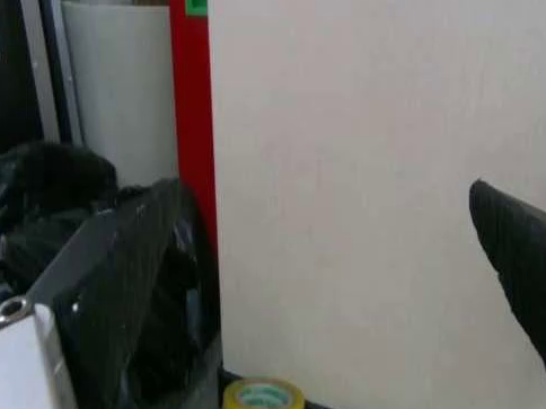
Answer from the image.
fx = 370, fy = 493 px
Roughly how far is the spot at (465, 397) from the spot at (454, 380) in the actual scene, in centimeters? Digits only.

2.3

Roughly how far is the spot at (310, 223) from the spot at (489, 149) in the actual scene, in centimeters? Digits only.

22.7

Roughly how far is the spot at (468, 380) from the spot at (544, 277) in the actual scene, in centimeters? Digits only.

46.0

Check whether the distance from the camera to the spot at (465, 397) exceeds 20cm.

Yes.

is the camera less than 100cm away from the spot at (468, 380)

Yes.

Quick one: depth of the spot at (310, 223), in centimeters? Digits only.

50.0

